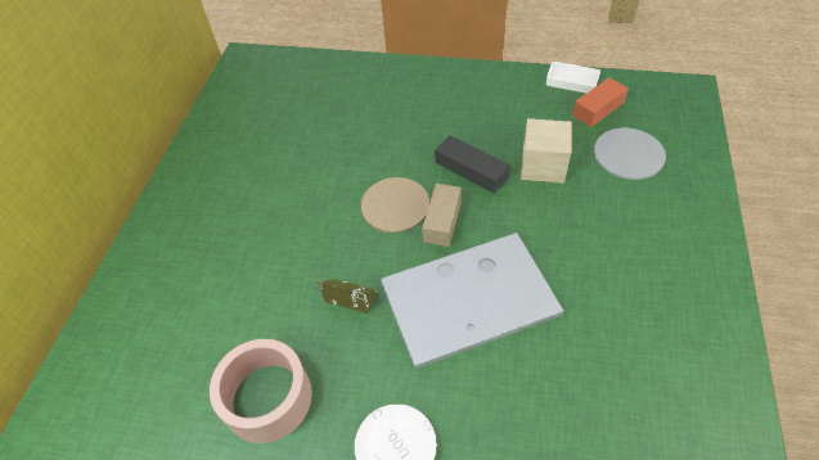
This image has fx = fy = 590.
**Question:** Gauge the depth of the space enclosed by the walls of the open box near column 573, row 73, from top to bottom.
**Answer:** 1.2 centimeters

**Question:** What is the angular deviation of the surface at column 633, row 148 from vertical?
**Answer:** 90 deg

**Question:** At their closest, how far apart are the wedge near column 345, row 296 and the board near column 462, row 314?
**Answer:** 0.7 centimeters

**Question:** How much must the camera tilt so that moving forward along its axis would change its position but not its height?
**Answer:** 53 deg

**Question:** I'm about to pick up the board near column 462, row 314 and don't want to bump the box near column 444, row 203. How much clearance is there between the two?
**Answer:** 1.8 centimeters

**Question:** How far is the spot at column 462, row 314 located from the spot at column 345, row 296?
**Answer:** 13.6 centimeters

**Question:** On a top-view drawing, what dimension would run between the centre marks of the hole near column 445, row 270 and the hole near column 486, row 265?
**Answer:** 5.1 centimeters

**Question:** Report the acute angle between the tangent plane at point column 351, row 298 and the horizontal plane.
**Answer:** 90 deg

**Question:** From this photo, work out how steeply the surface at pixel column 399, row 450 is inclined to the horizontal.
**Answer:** 0 deg

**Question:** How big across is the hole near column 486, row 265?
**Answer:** 2.1 centimeters

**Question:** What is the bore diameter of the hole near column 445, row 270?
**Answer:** 2.1 centimeters

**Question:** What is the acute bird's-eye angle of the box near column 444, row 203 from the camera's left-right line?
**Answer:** 75 deg

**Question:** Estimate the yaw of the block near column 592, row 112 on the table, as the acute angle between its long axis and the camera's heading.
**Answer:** 54 deg

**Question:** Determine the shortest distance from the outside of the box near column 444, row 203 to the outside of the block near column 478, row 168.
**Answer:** 3.9 centimeters

